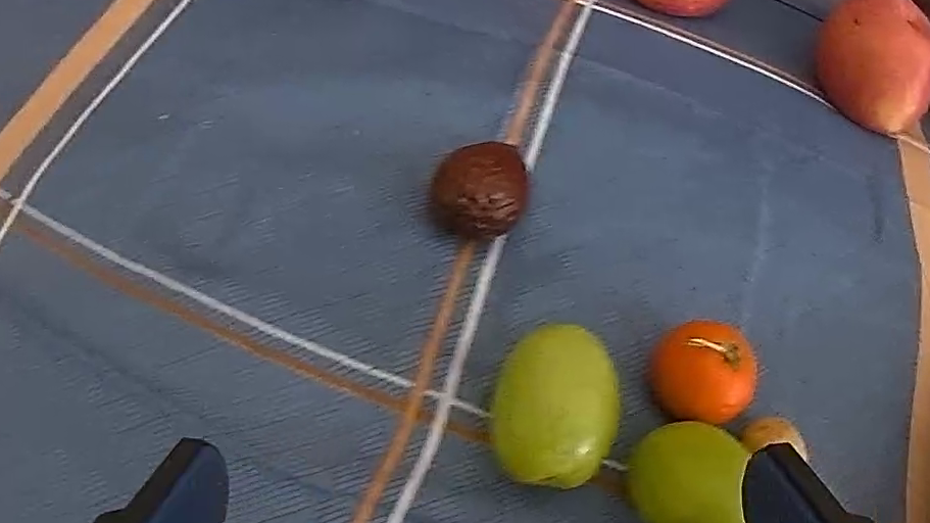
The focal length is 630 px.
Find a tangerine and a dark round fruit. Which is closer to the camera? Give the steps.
Tangerine: at (703, 370), depth ≈ 18.5 cm
Dark round fruit: at (480, 190), depth ≈ 21.0 cm
Compare the depths: 18.5 < 21.0
Closer: tangerine
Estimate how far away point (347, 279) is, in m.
0.21
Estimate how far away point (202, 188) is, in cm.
22.5
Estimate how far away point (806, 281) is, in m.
0.23
